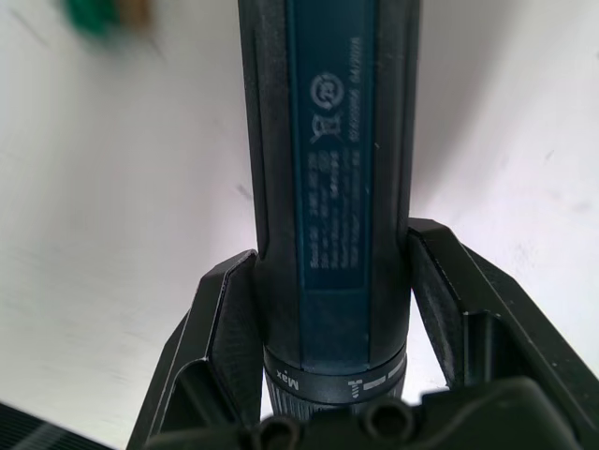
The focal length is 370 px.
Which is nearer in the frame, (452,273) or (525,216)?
(452,273)

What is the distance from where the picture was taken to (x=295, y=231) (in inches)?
2.92

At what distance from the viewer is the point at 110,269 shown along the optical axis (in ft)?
0.45

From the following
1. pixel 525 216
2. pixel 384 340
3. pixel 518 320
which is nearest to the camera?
pixel 518 320

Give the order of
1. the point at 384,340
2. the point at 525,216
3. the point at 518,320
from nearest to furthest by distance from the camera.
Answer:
1. the point at 518,320
2. the point at 384,340
3. the point at 525,216

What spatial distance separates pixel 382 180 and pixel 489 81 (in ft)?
0.17

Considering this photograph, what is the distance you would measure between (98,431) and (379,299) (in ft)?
0.61

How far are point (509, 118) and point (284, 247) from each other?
75 mm

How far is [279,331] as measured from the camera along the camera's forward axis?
0.281 feet

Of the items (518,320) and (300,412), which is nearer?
(518,320)

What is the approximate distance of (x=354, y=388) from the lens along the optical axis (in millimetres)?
87

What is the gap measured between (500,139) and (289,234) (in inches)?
2.81

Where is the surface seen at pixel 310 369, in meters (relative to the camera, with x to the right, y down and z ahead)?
(0.002, 0.035, 0.087)

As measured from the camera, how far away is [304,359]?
0.09 metres

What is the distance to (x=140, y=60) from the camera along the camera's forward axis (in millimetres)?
103

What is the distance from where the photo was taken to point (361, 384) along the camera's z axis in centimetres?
8.7

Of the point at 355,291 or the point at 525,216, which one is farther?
the point at 525,216

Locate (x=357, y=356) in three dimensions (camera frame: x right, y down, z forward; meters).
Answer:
(0.013, 0.031, 0.085)

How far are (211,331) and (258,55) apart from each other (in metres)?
0.05

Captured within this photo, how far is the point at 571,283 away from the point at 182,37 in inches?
5.80

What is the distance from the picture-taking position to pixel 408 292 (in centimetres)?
9.0

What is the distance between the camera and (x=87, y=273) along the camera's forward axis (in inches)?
5.59

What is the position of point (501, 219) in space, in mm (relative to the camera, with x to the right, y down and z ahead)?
(65, -1, 118)
